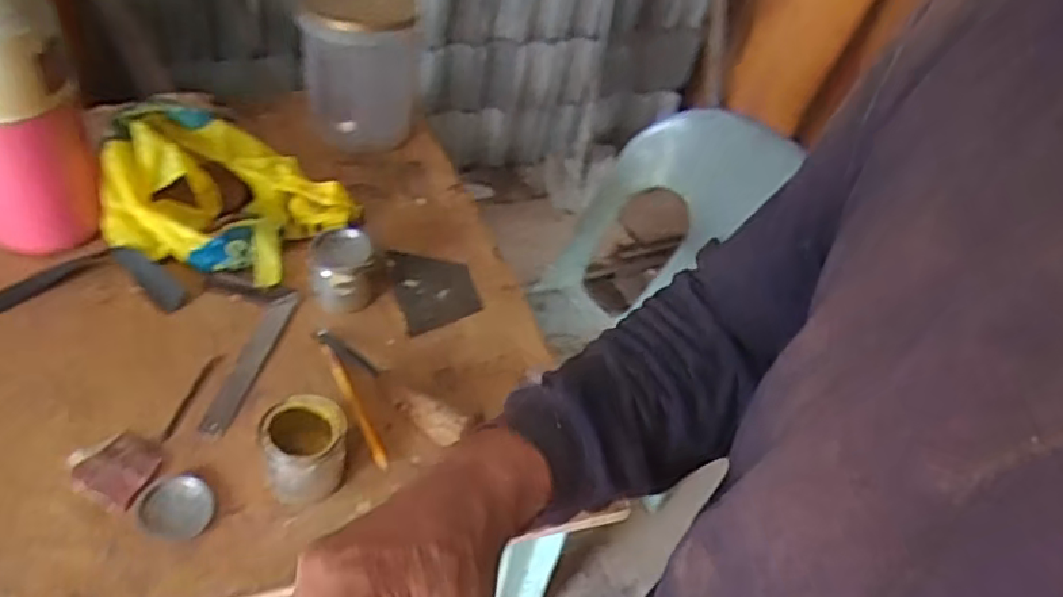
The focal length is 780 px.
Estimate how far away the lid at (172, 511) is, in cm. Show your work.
Endpoints: (136, 506), (218, 506)
Actual size ~ 7.1 cm
Apparent size = 218 - 136 = 82 px
Distance = focal length * actual size / apparent size = 780 * 7.1 / 82 = 67.5 cm
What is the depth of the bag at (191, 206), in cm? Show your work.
Endpoints: (100, 147), (358, 220)
Actual size ~ 30.7 cm
Apparent size = sqrt((358 - 100)**2 + (220 - 147)**2) = 268 px
Distance = focal length * actual size / apparent size = 780 * 30.7 / 268 = 89.4 cm
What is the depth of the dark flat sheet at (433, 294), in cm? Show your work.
Endpoints: (391, 251), (423, 335)
Actual size ~ 10.3 cm
Apparent size = sqrt((423 - 391)**2 + (335 - 251)**2) = 90 px
Distance = focal length * actual size / apparent size = 780 * 10.3 / 90 = 89.3 cm
